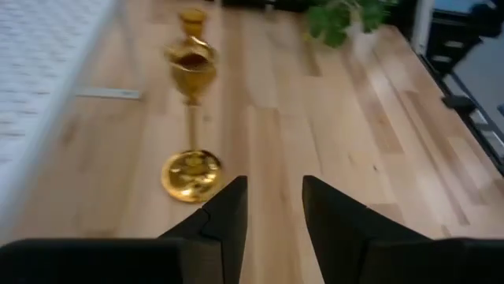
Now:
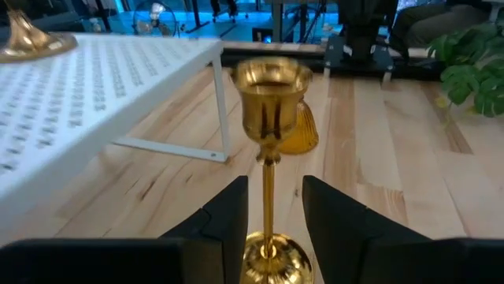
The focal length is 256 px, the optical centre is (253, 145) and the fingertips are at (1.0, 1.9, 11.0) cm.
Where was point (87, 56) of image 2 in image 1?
out of view
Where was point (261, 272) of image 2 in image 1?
[191, 174]
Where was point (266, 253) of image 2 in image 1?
[192, 162]
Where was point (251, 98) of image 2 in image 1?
[179, 71]
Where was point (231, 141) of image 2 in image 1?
[144, 80]
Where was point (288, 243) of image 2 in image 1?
[205, 153]
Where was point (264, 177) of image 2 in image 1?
[188, 115]
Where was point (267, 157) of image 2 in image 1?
[194, 104]
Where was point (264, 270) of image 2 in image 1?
[192, 172]
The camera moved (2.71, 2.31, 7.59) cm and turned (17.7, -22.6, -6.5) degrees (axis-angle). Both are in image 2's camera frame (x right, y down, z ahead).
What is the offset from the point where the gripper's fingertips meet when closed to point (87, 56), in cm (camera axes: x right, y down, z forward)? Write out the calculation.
Match in image 1: out of view, so can't triangulate
Depth by eye ≈ 21.7 cm
Right of the camera = (x − centre x) × depth ÷ focal length = (87 − 253) × 21.7 ÷ 256 = -14.1 cm
Down from the camera = (y − centre y) × depth ÷ focal length = (56 − 145) × 21.7 ÷ 256 = -7.5 cm
From the fingertips = (right, down, depth) − fingertips = (-14.1, -7.5, 21.7) − (1.0, 1.9, 11.0) = (-15.1, -9.4, 10.7) cm
Between the fingers? no
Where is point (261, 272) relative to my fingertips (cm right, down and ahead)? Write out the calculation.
Match in image 1: (191, 174)
Lens distortion: small
Corrected for the turn = (191, 174) rotated by (-17.7, 22.6, 6.5) degrees = (285, 257)
Parallax in x = 285 − 261 = 24 px
Pixels from centre = 285 − 253 = 32 px
Depth = (focal length × move right − pixels from centre × move ahead) ÷ parallax = (256 × 2.71 − 32 × 7.59) ÷ 24 = (693.76 − 242.88) ÷ 24 = 450.88 ÷ 24 = 18.8 cm
Right of the camera = (x − centre x) × depth ÷ focal length = (261 − 253) × 18.8 ÷ 256 = 0.6 cm
Down from the camera = (y − centre y) × depth ÷ focal length = (272 − 145) × 18.8 ÷ 256 = 9.3 cm
From the fingertips = (right, down, depth) − fingertips = (0.6, 9.3, 18.8) − (1.0, 1.9, 11.0) = (-0.4, 7.4, 7.8) cm
Between the fingers? no
